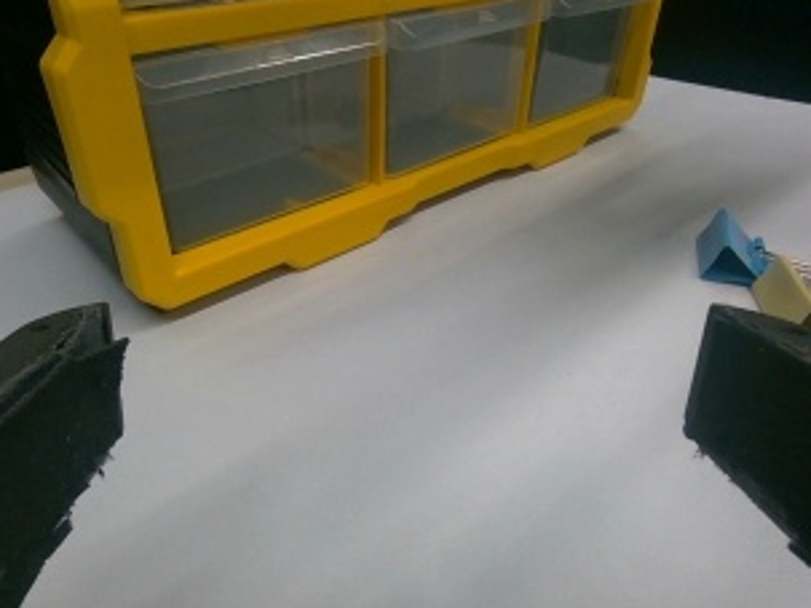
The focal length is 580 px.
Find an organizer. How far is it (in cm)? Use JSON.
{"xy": [285, 97], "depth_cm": 25.0}
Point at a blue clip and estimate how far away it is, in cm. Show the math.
Pixel: (732, 253)
Endpoints: (702, 233), (755, 278)
Apparent size = sqrt((755 - 702)**2 + (278 - 233)**2) = 70 px
True size ~ 3.4 cm
Depth = focal length * true size / apparent size = 580 * 3.4 / 70 = 28.2 cm
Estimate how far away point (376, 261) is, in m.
0.294
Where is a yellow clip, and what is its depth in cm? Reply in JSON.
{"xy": [798, 301], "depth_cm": 23.0}
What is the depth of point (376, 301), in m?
0.265
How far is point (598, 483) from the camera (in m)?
0.183
